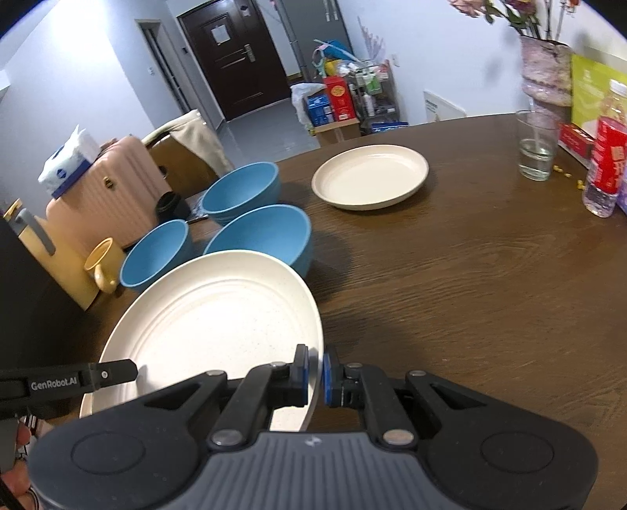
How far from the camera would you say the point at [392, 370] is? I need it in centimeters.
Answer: Close to 27.1 cm.
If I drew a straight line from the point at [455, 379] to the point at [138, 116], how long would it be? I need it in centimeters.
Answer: About 294.9 cm.
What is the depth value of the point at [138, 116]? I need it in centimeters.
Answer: The camera is 197.6 cm from the point at [138, 116].
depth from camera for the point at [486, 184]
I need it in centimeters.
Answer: Around 39.9 cm.
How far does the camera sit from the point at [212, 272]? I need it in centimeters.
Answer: 21.3 cm.
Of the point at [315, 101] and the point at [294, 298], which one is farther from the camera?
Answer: The point at [315, 101] is more distant.
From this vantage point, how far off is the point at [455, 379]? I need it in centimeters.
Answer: 24.5 cm or so.
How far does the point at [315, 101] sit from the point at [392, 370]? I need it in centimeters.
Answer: Approximately 198.7 cm.
